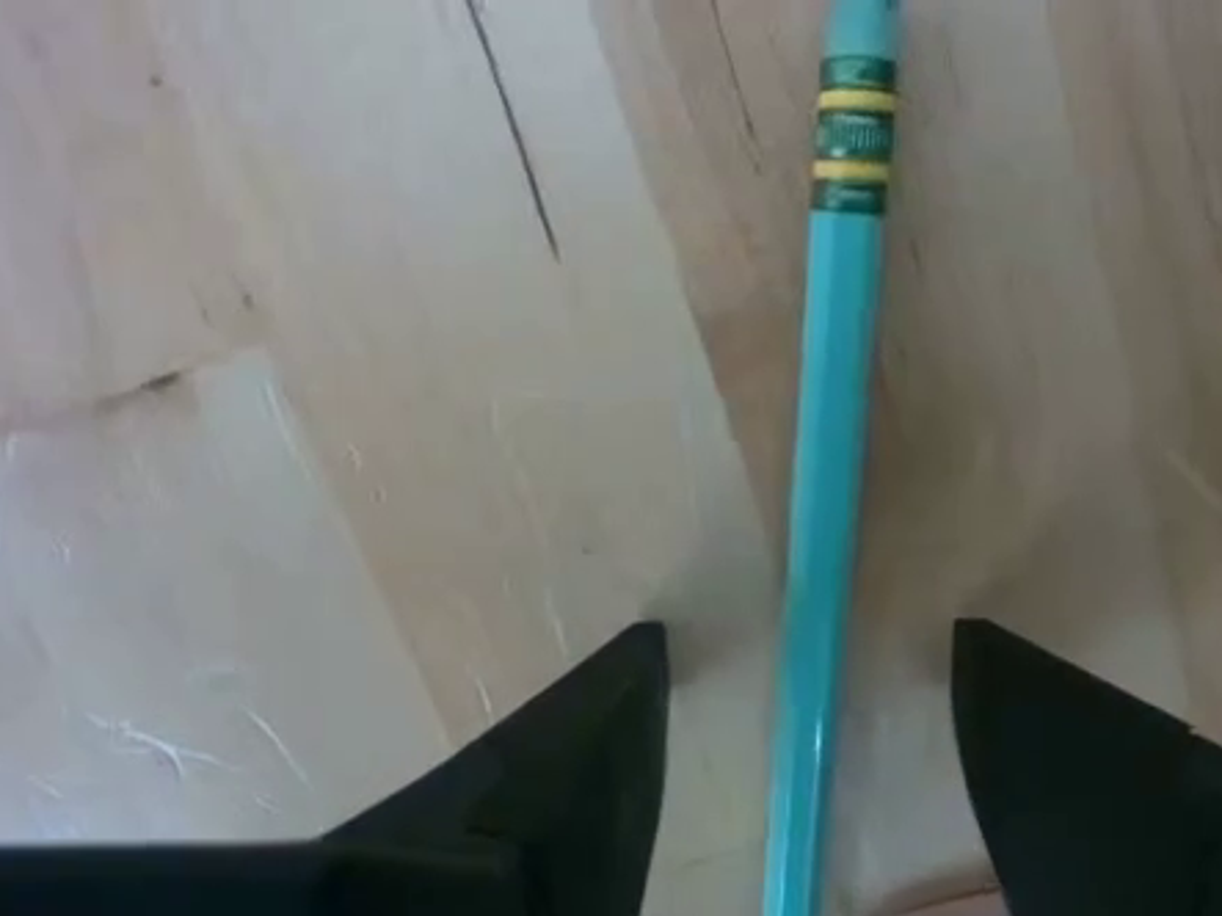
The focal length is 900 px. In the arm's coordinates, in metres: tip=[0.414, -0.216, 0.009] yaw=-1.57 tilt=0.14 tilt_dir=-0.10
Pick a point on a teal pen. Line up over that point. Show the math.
Teal pen: pixel (859, 92)
Going straight down, the gripper lands at: (811, 657)
Offset right in the image ≈ 0.001 m
Offset up in the image ≈ 0.061 m
Image right, in the arm's axes = (cos(yaw), sin(yaw)) = (cos(-1.57), sin(-1.57)) = (0.001, -1.000)
Image up, in the arm's axes = (-sin(yaw), cos(yaw)) = (1.000, 0.001)
Move = offset right * image right + offset up * image up = 0.001 * (0.001, -1.000) + 0.061 * (1.000, 0.001) = (0.061, -0.001) m
New position = tip + move = (0.414, -0.216) + (0.061, -0.001) = (0.475, -0.217) m
Length of the move = sqrt(0.061^2 + (-0.001)^2) = 0.061 m
Already lined up (within 0.02 m)? 0.061 >= 0.02, so no
